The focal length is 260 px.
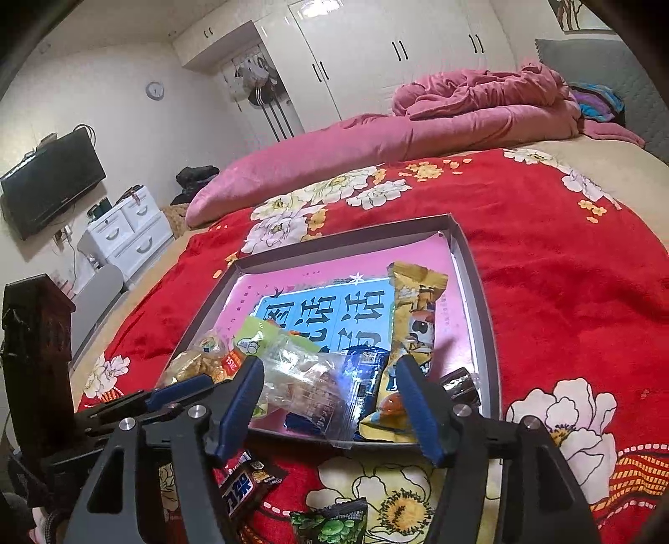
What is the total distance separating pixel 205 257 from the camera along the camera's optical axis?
0.503 metres

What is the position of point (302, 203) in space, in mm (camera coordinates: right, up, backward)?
(-61, 187, -511)

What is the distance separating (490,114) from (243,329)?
0.749 meters

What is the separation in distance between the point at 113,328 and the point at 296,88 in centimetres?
258.8

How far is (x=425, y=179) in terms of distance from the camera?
0.387m

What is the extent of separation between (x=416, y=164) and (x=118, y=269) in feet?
4.821

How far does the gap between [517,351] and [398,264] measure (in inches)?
4.28

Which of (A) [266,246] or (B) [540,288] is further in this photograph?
(A) [266,246]

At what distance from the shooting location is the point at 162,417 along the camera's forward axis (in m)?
0.098

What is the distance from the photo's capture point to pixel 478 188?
0.977ft

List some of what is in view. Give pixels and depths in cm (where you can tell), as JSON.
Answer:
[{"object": "yellow packet", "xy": [414, 318], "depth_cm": 14.6}, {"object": "blue packet", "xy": [364, 373], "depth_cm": 16.0}, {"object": "clear crinkled bag", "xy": [310, 385]}, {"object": "dark wrapped bar", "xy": [247, 481], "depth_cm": 13.6}, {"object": "blanket", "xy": [565, 293]}]

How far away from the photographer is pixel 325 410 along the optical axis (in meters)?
0.132

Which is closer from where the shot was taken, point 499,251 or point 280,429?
point 280,429

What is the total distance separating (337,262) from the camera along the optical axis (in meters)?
0.307

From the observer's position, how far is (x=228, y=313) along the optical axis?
315mm

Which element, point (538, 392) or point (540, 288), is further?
point (540, 288)

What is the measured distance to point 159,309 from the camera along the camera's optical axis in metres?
0.403

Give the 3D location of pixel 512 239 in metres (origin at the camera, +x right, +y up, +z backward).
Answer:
(0.186, 0.055, -0.213)
